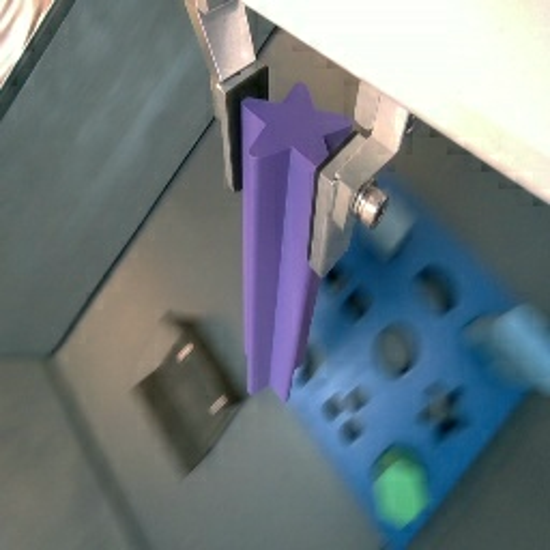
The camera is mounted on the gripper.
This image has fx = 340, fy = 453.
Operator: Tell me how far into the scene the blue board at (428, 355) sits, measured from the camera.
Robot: Around 35.8cm.
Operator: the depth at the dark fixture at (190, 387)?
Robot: 47.7cm.
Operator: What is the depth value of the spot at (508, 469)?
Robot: Looks like 33.5cm.
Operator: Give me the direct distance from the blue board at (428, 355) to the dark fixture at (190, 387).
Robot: It comes to 31.2cm.
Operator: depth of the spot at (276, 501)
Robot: 43.2cm.
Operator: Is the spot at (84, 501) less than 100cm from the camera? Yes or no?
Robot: Yes.
